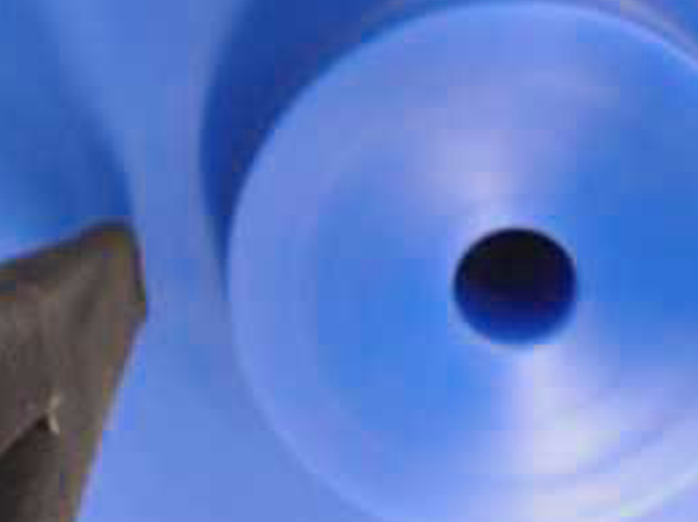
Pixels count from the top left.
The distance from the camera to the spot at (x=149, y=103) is 156mm.
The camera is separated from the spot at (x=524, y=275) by 161mm.
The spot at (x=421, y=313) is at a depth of 156mm.
